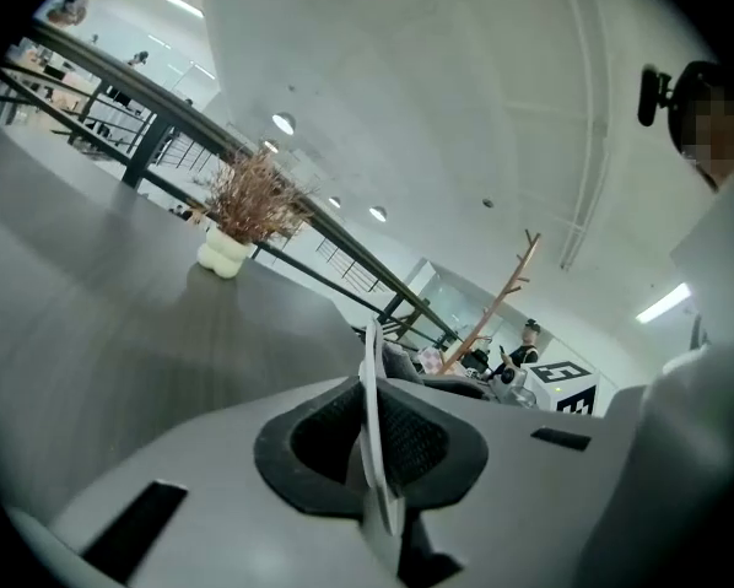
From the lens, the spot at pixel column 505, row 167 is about 2.19 meters away.
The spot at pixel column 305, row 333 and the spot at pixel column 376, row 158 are 5.40 meters apart.
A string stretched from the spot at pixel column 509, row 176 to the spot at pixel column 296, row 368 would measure 3.74 meters.
